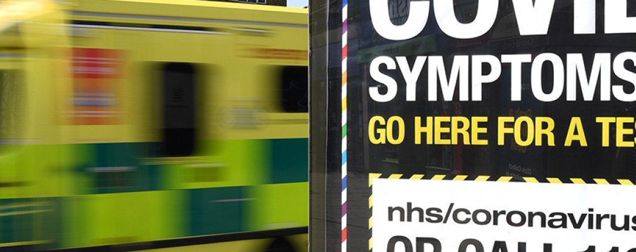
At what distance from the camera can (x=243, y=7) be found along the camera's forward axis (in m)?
7.11

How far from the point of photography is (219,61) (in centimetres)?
690

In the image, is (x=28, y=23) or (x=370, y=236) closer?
(x=370, y=236)

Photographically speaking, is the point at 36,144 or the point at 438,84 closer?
the point at 438,84

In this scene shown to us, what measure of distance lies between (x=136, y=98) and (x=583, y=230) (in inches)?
192

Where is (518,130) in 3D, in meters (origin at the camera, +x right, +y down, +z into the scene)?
(0.47, 0.01, 2.06)

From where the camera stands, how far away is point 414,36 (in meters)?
2.09

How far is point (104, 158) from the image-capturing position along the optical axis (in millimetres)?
6278

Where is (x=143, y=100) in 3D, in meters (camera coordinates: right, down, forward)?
(-1.37, -0.20, 6.49)

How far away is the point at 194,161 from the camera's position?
6.80m

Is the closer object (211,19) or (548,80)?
(548,80)

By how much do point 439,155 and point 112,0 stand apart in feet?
15.5

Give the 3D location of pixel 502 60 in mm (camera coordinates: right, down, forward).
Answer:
(435, -156, 2054)

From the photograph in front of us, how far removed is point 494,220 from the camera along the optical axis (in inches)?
82.5

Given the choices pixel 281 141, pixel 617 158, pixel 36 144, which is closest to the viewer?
pixel 617 158

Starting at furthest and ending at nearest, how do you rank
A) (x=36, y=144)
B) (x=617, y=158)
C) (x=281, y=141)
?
(x=281, y=141) > (x=36, y=144) > (x=617, y=158)

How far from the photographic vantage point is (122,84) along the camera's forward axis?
20.9 ft

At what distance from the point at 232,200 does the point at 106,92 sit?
1.47 meters

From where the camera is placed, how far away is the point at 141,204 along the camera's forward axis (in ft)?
21.3

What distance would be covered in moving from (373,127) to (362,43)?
213 millimetres

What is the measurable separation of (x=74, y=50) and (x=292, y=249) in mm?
2710

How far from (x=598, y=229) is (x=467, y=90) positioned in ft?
1.45

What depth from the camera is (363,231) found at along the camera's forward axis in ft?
7.06
